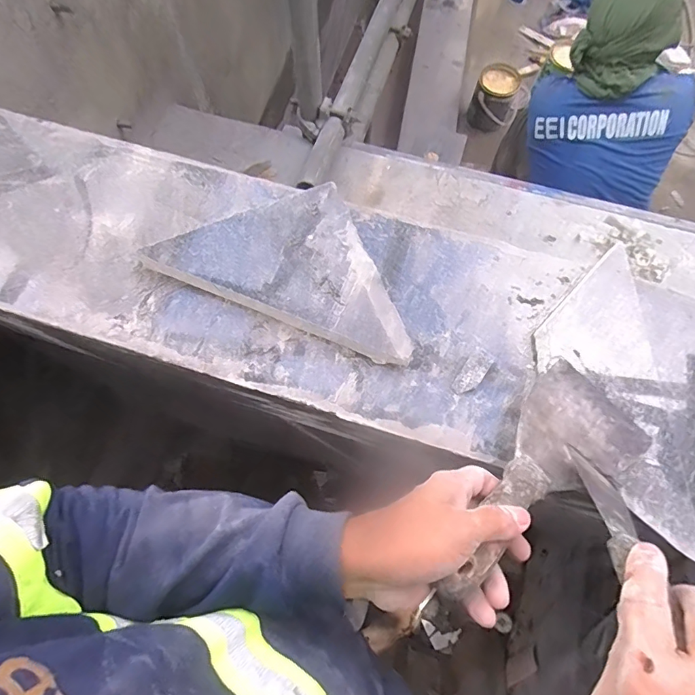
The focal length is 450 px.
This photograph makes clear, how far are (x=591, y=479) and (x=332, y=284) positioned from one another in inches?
9.61

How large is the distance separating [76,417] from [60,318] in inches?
30.72

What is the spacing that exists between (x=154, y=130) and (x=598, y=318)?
0.92 m

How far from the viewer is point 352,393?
380mm

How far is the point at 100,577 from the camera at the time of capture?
282 millimetres

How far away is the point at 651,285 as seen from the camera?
408mm

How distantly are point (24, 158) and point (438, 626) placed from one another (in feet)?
4.54

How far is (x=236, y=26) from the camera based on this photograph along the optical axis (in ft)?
4.00

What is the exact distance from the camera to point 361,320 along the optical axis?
1.245ft

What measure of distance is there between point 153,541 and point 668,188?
7.089ft

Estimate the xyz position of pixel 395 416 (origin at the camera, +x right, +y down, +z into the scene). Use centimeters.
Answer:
(4.0, 5.7, 37.4)

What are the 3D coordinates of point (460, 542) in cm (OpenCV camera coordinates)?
(6.8, 11.8, 27.1)

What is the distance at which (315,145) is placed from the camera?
0.91 metres

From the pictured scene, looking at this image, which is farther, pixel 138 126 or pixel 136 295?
pixel 138 126

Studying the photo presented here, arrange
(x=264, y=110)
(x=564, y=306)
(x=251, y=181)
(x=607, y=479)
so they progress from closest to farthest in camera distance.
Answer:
(x=607, y=479)
(x=564, y=306)
(x=251, y=181)
(x=264, y=110)

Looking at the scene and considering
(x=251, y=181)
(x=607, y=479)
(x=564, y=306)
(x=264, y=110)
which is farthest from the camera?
(x=264, y=110)

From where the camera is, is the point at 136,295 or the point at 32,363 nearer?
the point at 136,295

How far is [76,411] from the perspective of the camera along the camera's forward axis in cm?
103.4

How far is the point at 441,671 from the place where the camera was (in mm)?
1232

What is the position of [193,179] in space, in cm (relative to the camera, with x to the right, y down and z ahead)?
(-15.0, -16.5, 43.7)

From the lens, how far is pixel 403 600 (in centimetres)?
28.7

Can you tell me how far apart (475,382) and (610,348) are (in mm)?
114

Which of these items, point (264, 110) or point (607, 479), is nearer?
point (607, 479)
